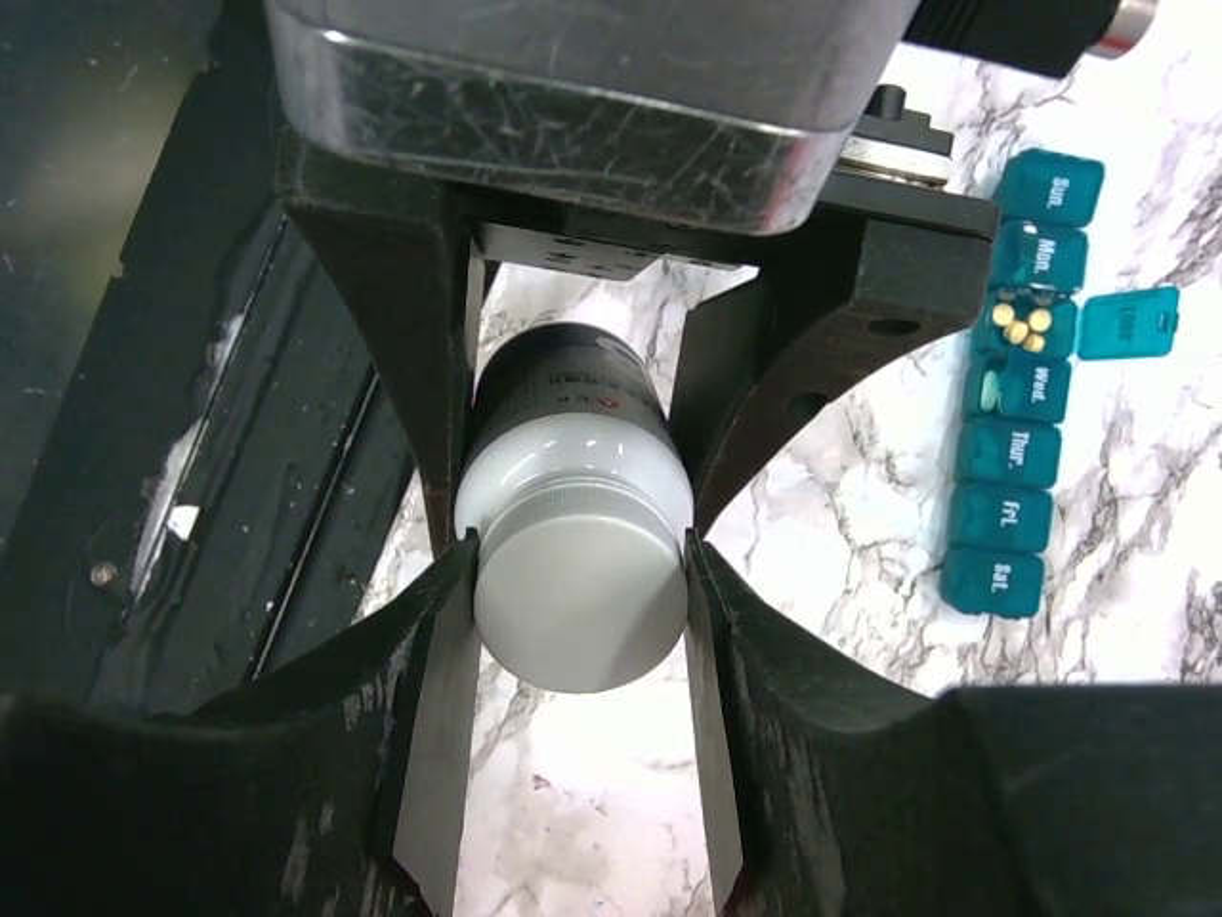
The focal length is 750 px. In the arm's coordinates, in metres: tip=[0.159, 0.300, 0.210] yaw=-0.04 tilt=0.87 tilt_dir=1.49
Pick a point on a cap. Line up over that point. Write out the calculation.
Cap: pixel (579, 583)
Going straight down, the gripper lands at: (585, 561)
Gap right in the picture ~ -0.001 m
Gap up in the picture ~ -0.001 m
Picture right, in the arm's axes = (cos(yaw), sin(yaw)) = (cos(-0.04), sin(-0.04)) = (0.999, -0.040)
Picture up, in the arm's axes = (-sin(yaw), cos(yaw)) = (0.040, 0.999)
Move = gap right * picture right + gap up * picture up = -0.001 * (0.999, -0.040) + (-0.001) * (0.040, 0.999) = (-0.001, -0.001) m
New position = tip + move = (0.159, 0.300) + (-0.001, -0.001) = (0.158, 0.299) m
Length of the move = sqrt((-0.001)**2 + (-0.001)**2) = 0.001 m
Lined up before the move (within 0.02 m)? 0.001 < 0.02, so yes
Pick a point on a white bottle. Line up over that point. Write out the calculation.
White bottle: pixel (575, 491)
Going straight down, the gripper lands at: (585, 561)
Gap right in the picture ~ -0.002 m
Gap up in the picture ~ 0.015 m
Picture right, in the arm's axes = (cos(yaw), sin(yaw)) = (cos(-0.04), sin(-0.04)) = (0.999, -0.040)
Picture up, in the arm's axes = (-sin(yaw), cos(yaw)) = (0.040, 0.999)
Move = gap right * picture right + gap up * picture up = -0.002 * (0.999, -0.040) + 0.015 * (0.040, 0.999) = (-0.001, 0.015) m
New position = tip + move = (0.159, 0.300) + (-0.001, 0.015) = (0.158, 0.315) m
Length of the move = sqrt((-0.001)**2 + 0.015**2) = 0.015 m
Lined up before the move (within 0.02 m)? 0.015 < 0.02, so yes
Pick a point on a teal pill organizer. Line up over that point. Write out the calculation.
Teal pill organizer: pixel (982, 581)
Going straight down, the gripper lands at: (585, 561)
Gap right in the picture ~ 0.175 m
Gap up in the picture ~ -0.034 m
Picture right, in the arm's axes = (cos(yaw), sin(yaw)) = (cos(-0.04), sin(-0.04)) = (0.999, -0.040)
Picture up, in the arm's axes = (-sin(yaw), cos(yaw)) = (0.040, 0.999)
Move = gap right * picture right + gap up * picture up = 0.175 * (0.999, -0.040) + (-0.034) * (0.040, 0.999) = (0.173, -0.041) m
New position = tip + move = (0.159, 0.300) + (0.173, -0.041) = (0.332, 0.259) m
Length of the move = sqrt(0.173**2 + (-0.041)**2) = 0.178 m
Lined up before the move (within 0.02 m)? 0.178 >= 0.02, so no
